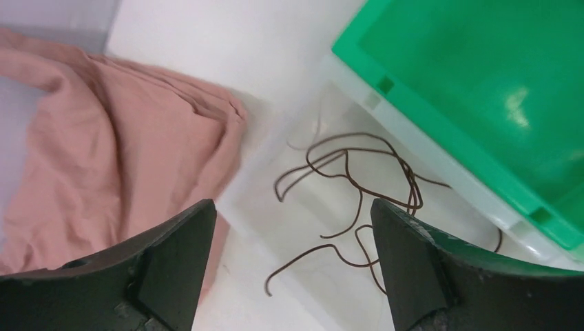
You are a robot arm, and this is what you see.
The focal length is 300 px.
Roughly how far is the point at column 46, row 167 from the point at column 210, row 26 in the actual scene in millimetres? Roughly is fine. 212
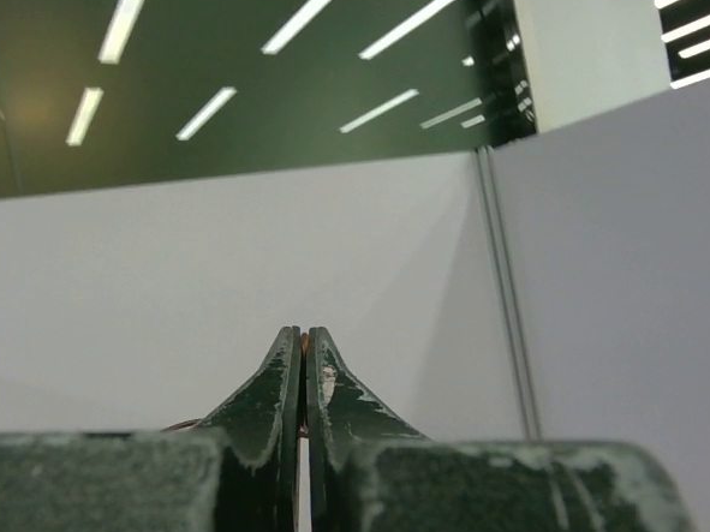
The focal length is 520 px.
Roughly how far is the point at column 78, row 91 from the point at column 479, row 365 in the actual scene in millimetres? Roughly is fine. 1251
